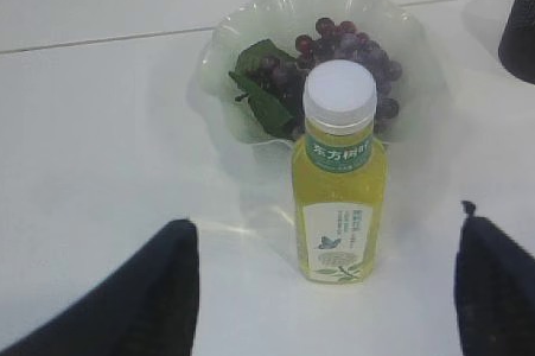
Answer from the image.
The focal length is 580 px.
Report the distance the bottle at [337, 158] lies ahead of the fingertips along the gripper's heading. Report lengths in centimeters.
20.0 cm.
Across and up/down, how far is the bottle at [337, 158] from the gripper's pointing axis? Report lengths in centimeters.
Right 0.9 cm, down 7.5 cm.
